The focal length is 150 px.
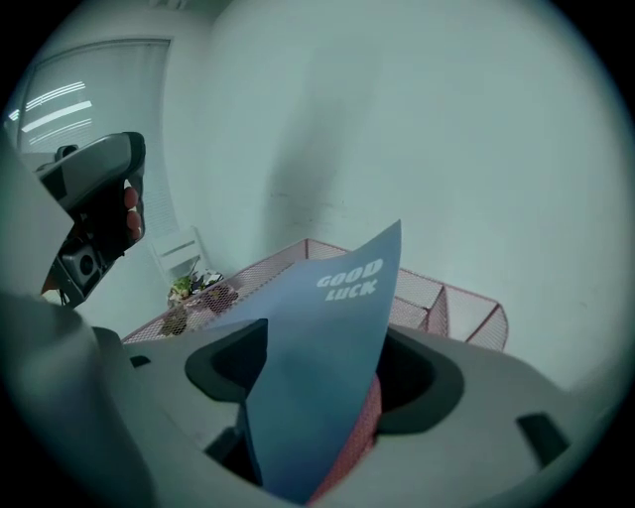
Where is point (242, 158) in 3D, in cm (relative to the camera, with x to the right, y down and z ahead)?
(-32.9, -41.0, 55.4)

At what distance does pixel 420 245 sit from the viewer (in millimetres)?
368

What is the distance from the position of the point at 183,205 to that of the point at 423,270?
153.2 centimetres

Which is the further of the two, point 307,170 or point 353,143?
point 307,170

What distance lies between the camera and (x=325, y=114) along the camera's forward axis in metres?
0.339

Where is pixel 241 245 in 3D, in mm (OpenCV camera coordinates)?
(-400, -34, 736)

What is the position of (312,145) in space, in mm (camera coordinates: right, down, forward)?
(-18, -324, 400)

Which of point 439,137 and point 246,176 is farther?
point 246,176

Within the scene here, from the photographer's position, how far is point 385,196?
36.4cm

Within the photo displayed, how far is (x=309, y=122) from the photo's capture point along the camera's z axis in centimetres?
37.3

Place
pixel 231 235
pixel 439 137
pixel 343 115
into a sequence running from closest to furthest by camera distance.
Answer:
pixel 439 137 < pixel 343 115 < pixel 231 235

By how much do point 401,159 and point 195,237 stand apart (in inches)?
51.64

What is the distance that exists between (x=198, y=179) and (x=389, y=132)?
101.6 centimetres

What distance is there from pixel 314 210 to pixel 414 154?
0.333 metres

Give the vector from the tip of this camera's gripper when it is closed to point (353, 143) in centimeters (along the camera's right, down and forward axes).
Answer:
(10.2, -34.2, 23.7)

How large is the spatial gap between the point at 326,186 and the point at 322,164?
6.7cm

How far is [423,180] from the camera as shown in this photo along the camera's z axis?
0.299 m

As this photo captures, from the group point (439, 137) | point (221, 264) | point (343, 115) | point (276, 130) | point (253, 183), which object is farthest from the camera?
point (221, 264)

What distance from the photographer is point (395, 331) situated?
0.209ft

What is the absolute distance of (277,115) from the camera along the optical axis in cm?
40.8

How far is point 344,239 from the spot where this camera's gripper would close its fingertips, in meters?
0.391

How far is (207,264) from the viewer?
1.017 meters

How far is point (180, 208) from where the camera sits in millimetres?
952

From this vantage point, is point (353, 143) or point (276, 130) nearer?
point (353, 143)

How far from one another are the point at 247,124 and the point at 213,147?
29.0 cm

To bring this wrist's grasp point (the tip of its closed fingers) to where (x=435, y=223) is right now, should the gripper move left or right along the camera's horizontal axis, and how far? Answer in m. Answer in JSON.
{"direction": "right", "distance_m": 0.307}
